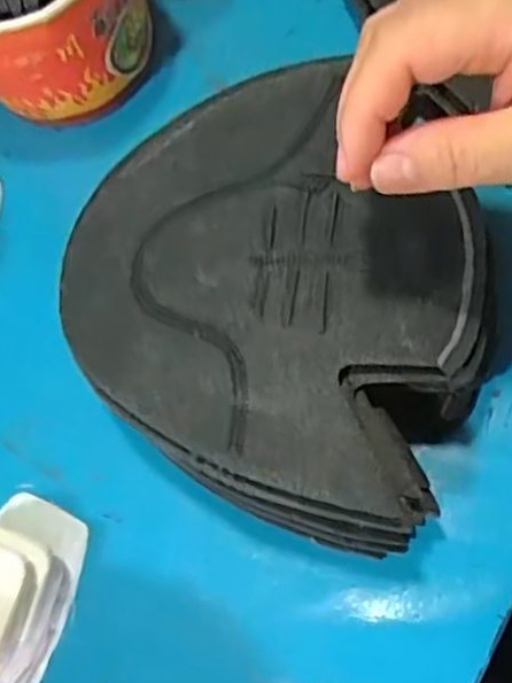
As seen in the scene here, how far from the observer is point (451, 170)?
0.251m

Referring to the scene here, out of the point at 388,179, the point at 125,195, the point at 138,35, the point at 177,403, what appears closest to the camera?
the point at 388,179

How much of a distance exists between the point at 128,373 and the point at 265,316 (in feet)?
0.206

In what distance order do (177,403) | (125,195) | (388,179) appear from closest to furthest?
(388,179)
(177,403)
(125,195)

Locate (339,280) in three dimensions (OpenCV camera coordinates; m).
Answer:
(0.036, -0.024, 0.321)

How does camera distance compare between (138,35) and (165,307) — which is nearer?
(165,307)

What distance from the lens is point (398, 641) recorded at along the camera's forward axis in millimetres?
326

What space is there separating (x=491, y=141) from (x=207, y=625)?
23.9cm

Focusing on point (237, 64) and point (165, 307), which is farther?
point (237, 64)

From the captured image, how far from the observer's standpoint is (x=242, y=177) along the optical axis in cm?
34.8

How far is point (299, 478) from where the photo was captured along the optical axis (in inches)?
11.52

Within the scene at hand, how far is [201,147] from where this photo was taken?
14.03 inches

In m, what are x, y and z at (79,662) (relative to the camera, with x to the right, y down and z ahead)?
(-0.080, 0.148, 0.343)

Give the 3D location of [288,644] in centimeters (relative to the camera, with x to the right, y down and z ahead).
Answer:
(1.5, 14.0, 33.4)

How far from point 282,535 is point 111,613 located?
88 millimetres

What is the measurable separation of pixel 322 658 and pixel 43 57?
0.307 metres

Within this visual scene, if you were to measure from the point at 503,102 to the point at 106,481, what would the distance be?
242 millimetres

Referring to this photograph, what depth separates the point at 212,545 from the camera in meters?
0.352

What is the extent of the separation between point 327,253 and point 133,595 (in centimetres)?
18.1

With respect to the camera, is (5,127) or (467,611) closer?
(467,611)

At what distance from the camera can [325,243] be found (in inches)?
12.80

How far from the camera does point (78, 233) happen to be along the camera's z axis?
0.361 metres

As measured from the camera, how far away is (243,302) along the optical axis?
32.5 centimetres
